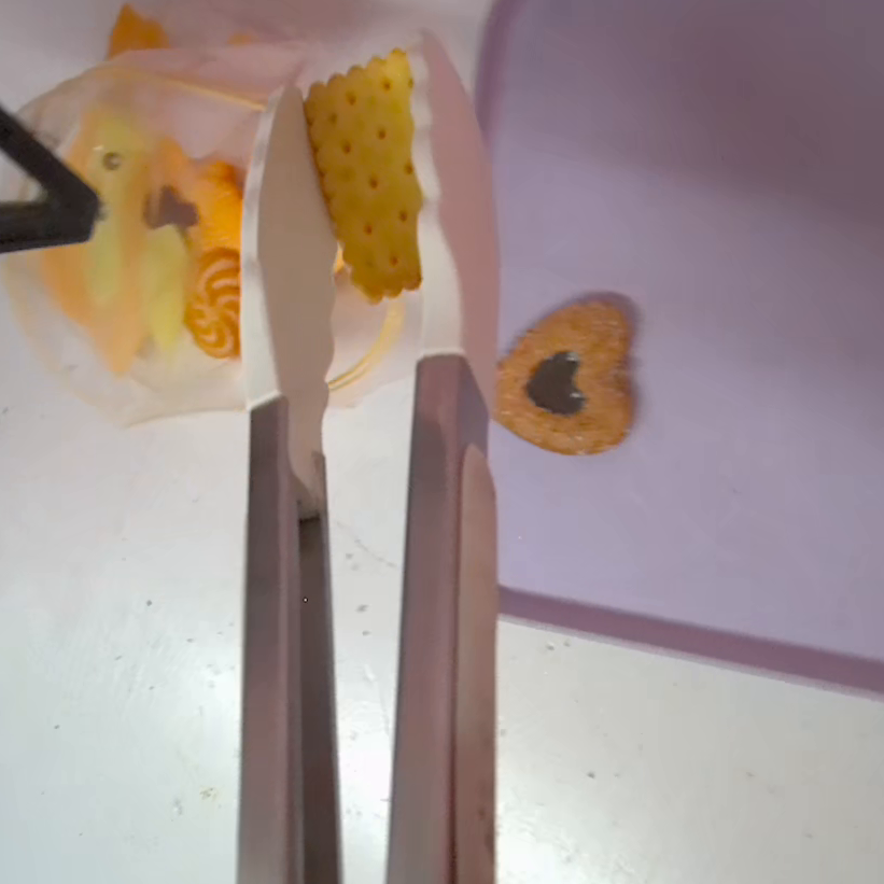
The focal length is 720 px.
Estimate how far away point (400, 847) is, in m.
0.087
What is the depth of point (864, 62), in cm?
23.0
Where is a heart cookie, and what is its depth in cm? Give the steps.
Pixel: (567, 407)
Edge pixels: (559, 309), (566, 453)
Span in pixels = √((566 - 559)² + (453 - 309)²) = 144 px
Physical span ≈ 4.9 cm
Depth = focal length × physical span / span in pixels = 720 × 4.9 / 144 = 24.5 cm
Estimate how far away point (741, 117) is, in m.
0.243
